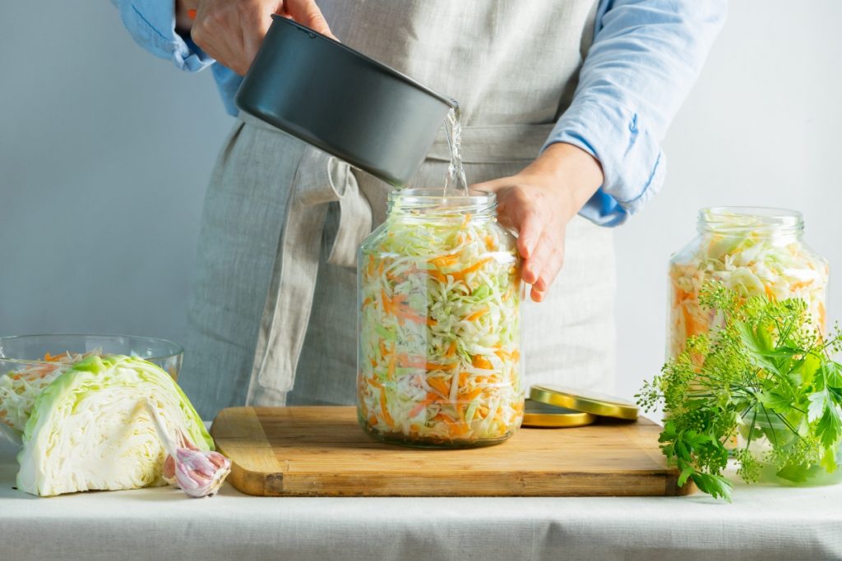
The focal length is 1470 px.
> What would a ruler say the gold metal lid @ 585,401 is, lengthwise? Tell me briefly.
0.10 m end to end.
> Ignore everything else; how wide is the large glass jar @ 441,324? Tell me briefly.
Probably around 0.13 m.
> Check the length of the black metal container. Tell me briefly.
0.15 m.
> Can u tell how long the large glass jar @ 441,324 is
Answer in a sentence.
That's around 0.21 m.
